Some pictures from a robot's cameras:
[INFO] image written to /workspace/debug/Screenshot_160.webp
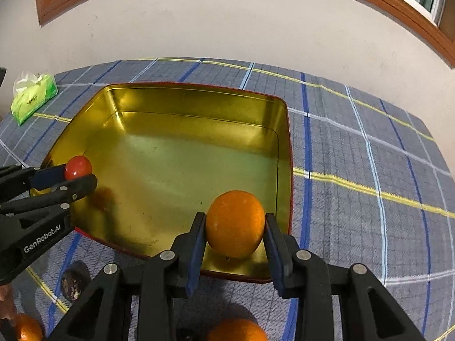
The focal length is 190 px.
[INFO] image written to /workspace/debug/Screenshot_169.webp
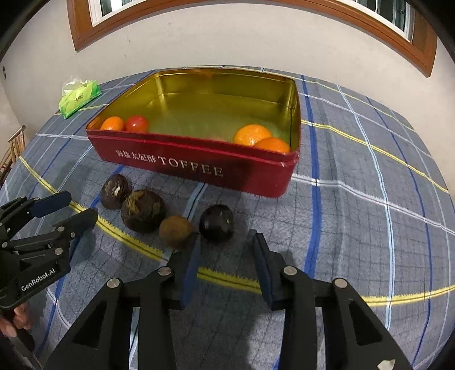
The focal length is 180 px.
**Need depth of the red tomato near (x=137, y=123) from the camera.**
About 0.185 m

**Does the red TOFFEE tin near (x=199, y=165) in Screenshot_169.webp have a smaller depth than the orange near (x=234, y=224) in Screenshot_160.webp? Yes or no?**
No

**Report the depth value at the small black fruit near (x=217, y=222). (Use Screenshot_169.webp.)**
About 0.117 m

